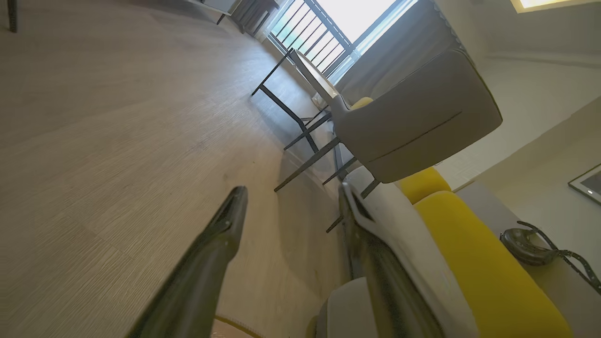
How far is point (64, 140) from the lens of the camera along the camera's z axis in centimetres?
57.9

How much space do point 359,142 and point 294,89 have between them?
88.90 inches

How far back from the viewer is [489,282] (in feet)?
4.160

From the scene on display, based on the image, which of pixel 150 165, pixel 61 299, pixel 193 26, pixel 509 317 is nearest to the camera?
pixel 61 299

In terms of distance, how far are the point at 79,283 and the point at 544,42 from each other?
14.564 ft

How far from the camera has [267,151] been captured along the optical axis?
1376 mm

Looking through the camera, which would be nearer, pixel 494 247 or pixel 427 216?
pixel 494 247

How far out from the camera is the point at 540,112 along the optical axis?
2194 millimetres

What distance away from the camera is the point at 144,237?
22.65 inches

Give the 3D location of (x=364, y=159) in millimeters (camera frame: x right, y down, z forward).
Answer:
(305, -5, 1065)

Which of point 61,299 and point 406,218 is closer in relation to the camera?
point 61,299

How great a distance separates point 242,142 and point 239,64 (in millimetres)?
1191

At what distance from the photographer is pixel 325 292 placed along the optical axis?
36.78 inches

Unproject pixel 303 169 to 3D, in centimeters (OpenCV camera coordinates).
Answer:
(2.2, 4.3, 113.0)

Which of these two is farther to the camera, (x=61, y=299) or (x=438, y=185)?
(x=438, y=185)

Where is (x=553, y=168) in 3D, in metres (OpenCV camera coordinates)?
(2.469, 0.074, 2.091)

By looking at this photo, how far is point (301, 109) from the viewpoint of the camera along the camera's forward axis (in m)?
2.627

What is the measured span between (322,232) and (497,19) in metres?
4.044

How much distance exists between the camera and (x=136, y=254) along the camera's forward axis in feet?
1.762

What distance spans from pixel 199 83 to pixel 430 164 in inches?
50.91

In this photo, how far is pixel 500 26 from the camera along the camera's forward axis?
310.6 centimetres

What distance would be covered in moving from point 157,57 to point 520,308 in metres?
2.244

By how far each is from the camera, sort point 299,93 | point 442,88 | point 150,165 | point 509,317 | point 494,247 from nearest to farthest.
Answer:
point 150,165 → point 442,88 → point 509,317 → point 494,247 → point 299,93
